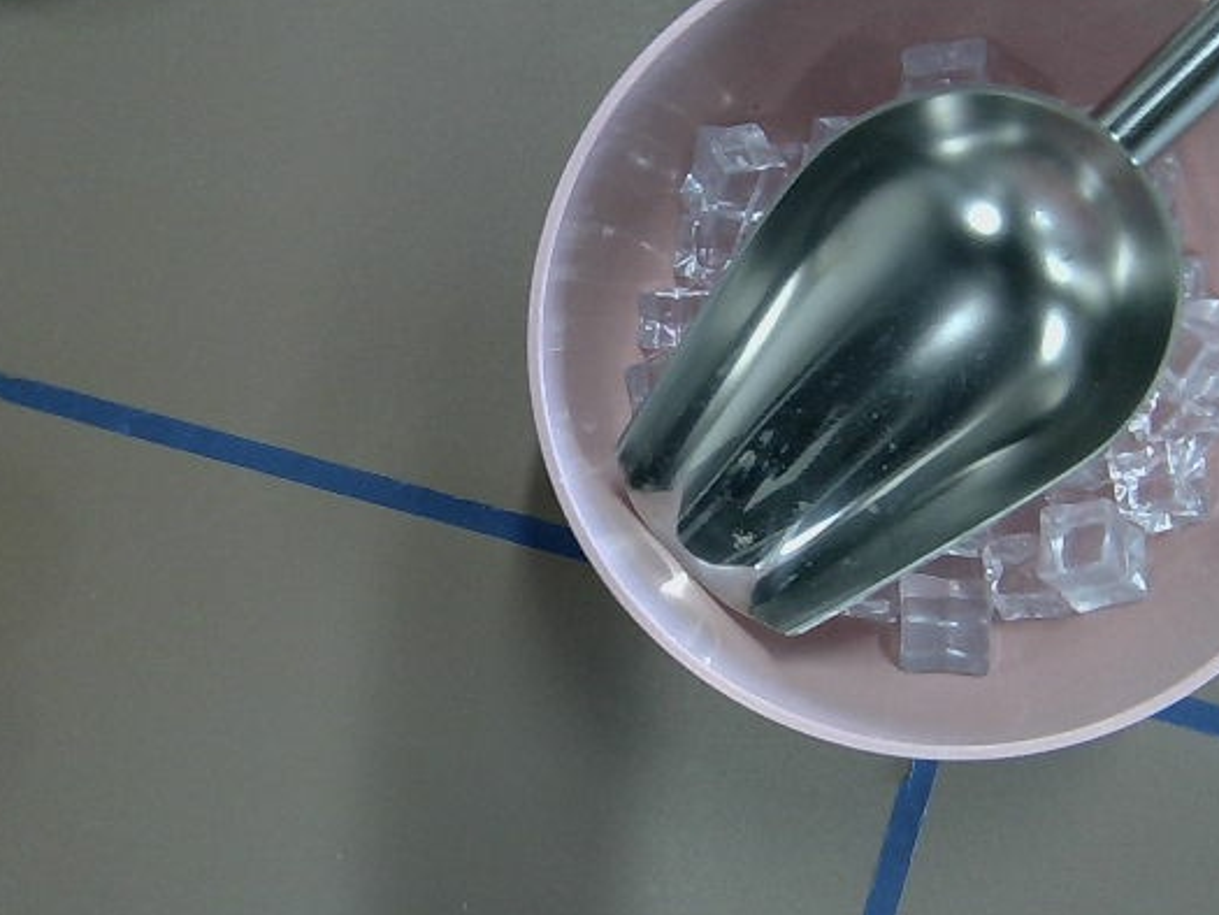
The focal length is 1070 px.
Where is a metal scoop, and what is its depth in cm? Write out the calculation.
Pixel: (936, 328)
Edges: (855, 125), (1163, 361)
Size in the image = sqrt((1163 - 855)^2 + (361 - 125)^2) = 388 px
True size: about 9.0 cm
Depth = focal length * true size / size in the image = 1070 * 9.0 / 388 = 24.8 cm
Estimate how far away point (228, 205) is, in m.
0.367
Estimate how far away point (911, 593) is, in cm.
30.1
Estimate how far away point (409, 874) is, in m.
0.365
